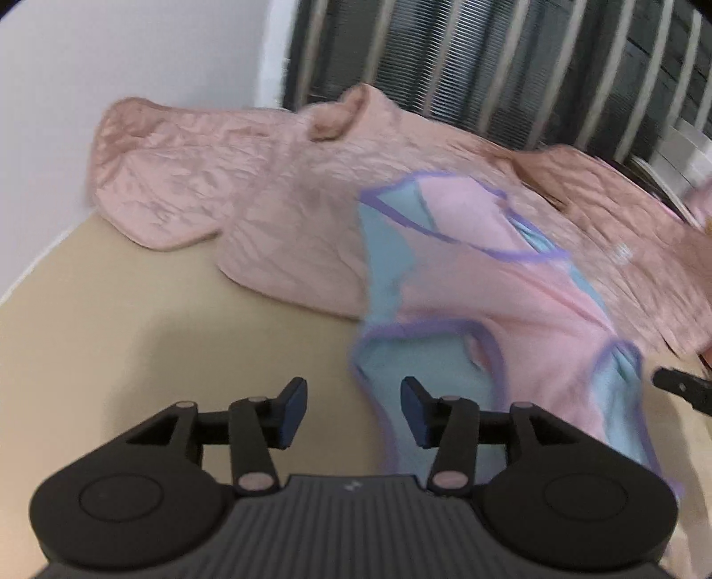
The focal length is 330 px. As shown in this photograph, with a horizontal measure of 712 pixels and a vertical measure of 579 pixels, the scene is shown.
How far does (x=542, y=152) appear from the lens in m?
0.525

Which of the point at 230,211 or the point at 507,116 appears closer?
the point at 230,211

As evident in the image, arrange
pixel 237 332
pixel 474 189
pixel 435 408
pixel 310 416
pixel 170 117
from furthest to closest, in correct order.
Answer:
pixel 474 189
pixel 170 117
pixel 237 332
pixel 310 416
pixel 435 408

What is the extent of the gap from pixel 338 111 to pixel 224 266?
0.411 metres

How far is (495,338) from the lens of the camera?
0.752 feet

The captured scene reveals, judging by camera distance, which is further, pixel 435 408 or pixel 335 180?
pixel 335 180

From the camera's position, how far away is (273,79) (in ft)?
2.155

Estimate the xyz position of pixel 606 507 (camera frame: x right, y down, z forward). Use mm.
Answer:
(47, 38, 40)

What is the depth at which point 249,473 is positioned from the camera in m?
0.061

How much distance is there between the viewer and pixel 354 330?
22.4 cm

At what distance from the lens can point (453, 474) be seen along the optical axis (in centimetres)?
6.1

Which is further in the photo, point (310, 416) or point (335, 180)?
point (335, 180)

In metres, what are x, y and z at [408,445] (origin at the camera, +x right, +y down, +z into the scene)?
(0.029, 0.077, 0.170)

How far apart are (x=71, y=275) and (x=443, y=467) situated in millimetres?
299

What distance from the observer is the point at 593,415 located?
0.198 m

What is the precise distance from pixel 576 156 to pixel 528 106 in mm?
286

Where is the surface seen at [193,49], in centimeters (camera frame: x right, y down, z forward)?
(-24.3, -38.3, 34.9)

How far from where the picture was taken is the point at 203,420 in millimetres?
88

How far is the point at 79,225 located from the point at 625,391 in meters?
0.549

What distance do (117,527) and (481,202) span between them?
49.0 centimetres

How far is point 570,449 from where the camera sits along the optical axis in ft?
0.200

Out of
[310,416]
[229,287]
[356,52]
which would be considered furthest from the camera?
[356,52]

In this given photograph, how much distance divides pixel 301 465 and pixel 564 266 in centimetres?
34.9
